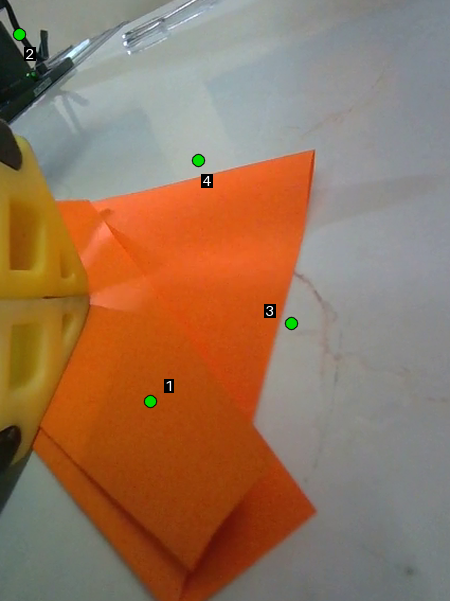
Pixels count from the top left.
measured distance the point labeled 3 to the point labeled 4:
7.8 cm
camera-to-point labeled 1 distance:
6.3 cm
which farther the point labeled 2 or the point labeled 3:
the point labeled 2
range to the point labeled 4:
12.4 cm
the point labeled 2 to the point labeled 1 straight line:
55.0 cm
